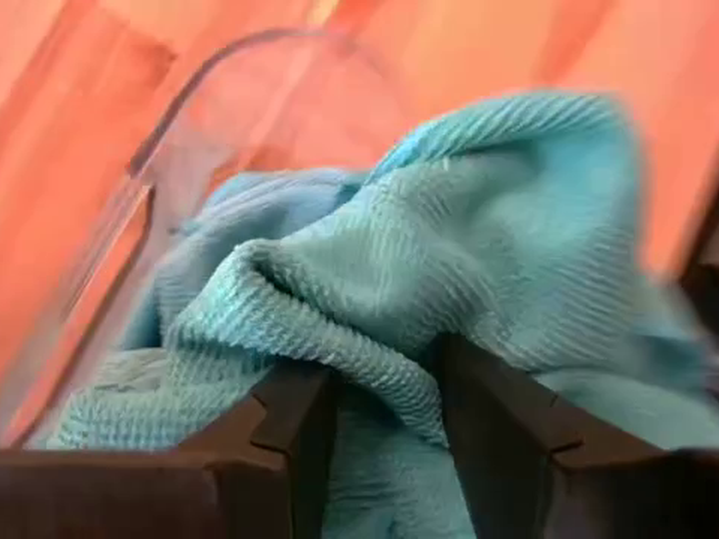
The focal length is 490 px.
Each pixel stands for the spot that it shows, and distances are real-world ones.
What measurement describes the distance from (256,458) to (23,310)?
0.564ft

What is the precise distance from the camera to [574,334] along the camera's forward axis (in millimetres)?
114

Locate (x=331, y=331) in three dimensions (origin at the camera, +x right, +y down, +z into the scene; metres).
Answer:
(-0.005, 0.012, 0.092)

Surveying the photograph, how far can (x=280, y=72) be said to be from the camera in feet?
0.682

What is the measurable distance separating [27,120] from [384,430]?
17.5cm

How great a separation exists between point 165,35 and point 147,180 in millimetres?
59

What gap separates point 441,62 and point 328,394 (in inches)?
7.66

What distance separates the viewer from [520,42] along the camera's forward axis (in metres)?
0.244

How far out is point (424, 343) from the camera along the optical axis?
10.5 centimetres

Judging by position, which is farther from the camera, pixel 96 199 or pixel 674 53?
pixel 674 53

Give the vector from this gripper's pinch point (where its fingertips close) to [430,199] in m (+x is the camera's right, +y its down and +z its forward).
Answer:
(0.008, -0.036, 0.001)

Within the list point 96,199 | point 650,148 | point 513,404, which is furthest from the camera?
point 650,148

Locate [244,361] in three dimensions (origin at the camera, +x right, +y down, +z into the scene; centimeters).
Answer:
(-2.2, 1.8, 9.2)

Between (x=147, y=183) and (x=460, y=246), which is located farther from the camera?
(x=147, y=183)

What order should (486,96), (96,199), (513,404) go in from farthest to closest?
(486,96)
(96,199)
(513,404)

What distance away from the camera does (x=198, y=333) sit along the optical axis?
0.091m

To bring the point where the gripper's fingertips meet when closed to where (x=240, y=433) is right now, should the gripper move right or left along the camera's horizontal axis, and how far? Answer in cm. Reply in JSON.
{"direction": "left", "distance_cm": 2.3}

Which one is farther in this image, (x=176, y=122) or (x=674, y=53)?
(x=674, y=53)

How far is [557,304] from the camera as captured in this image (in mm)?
115

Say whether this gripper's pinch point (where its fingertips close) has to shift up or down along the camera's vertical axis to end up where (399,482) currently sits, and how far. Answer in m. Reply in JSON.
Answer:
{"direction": "down", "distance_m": 0.027}

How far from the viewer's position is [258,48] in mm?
204

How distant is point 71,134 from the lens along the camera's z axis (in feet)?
0.603

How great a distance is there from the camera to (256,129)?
206mm

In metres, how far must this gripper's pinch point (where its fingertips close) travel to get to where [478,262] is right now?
0.030

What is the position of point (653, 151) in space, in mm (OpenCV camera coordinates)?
(165, -66, 275)

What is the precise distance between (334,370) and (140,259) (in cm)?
13.6
